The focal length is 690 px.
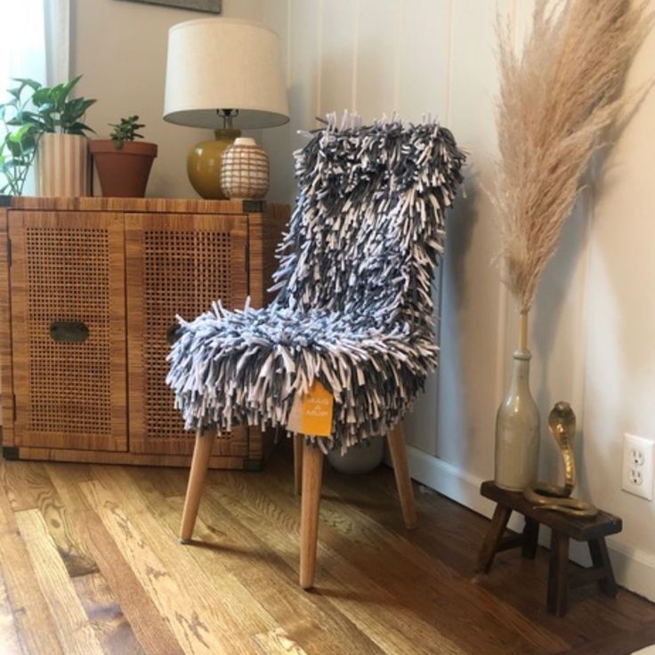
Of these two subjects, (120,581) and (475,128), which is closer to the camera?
(120,581)

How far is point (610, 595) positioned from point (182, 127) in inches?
71.0

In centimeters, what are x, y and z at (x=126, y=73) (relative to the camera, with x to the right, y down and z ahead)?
(-63, -79, 215)

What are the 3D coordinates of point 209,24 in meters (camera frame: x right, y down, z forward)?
(-0.30, -0.78, 1.77)

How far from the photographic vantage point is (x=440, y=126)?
4.56 ft

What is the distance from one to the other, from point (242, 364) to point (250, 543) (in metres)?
0.41

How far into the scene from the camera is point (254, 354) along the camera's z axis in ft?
3.82

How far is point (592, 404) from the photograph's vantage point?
49.1 inches

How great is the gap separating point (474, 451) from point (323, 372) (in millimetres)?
564

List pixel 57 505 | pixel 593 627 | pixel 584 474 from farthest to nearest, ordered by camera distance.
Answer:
pixel 57 505, pixel 584 474, pixel 593 627

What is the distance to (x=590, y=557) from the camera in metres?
1.24

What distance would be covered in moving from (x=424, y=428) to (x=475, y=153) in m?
0.66

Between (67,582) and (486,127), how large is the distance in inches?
46.9

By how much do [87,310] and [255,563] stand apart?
2.77 feet

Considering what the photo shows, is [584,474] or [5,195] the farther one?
[5,195]

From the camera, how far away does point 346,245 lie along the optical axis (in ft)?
4.95

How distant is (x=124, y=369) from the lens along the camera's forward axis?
1.77 m

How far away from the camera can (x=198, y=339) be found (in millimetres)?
1243

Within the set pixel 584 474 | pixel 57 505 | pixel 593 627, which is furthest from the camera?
pixel 57 505

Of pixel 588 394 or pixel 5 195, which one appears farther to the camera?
pixel 5 195

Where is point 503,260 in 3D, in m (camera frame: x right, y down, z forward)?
(0.32, -0.12, 1.24)

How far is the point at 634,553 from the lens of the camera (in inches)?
46.3

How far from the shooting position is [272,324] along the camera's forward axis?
1341mm
